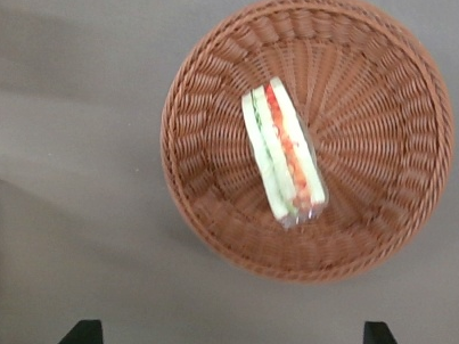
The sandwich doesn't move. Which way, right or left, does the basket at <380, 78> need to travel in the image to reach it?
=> Left.
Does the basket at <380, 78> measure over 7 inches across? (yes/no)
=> Yes.
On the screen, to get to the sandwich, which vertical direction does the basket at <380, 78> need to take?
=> Down.
